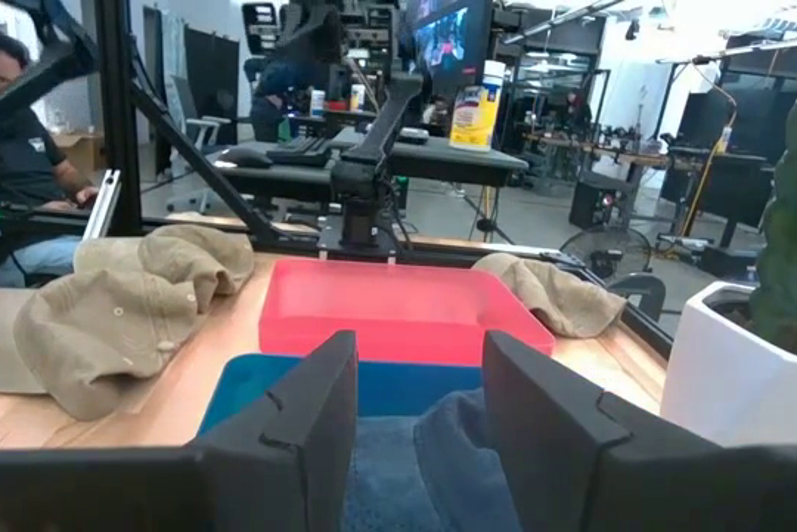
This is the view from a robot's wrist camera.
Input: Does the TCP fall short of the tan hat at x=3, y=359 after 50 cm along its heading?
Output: nope
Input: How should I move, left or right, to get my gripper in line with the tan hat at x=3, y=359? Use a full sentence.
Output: In the photo, the tan hat at x=3, y=359 is found to the left of the gripper.
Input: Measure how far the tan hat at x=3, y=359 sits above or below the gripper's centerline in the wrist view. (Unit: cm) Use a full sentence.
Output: From the hand camera's perspective, the tan hat at x=3, y=359 is offset from the gripper centerline by 15.1 cm down.
